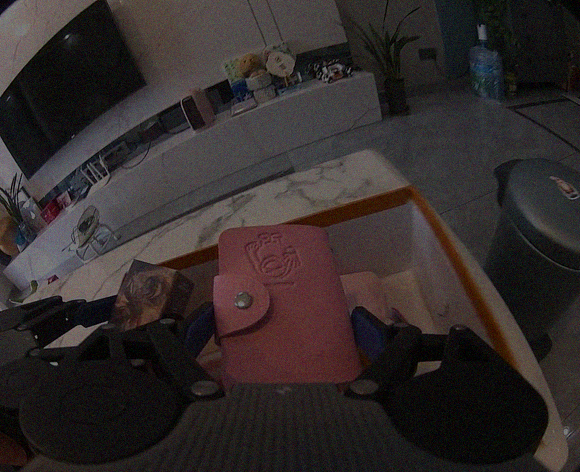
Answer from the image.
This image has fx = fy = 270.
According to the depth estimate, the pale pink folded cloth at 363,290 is twenty-four centimetres from the camera.
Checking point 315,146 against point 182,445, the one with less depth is point 182,445.
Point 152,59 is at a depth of one hundred sixteen centimetres.
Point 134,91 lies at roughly one hundred eighteen centimetres from the camera.
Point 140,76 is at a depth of one hundred thirteen centimetres.
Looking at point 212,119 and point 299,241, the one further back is point 212,119.
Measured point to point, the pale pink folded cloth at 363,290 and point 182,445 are twenty-two centimetres apart.
